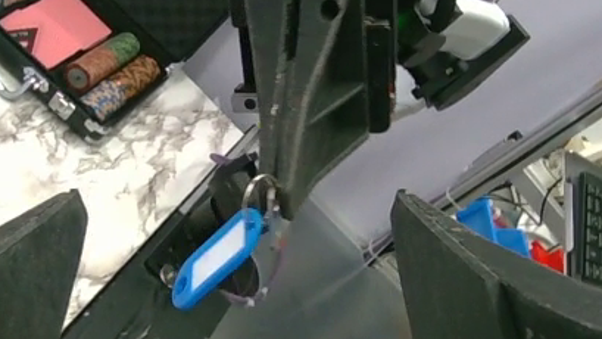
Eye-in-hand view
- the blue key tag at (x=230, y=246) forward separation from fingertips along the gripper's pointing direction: 16 millimetres
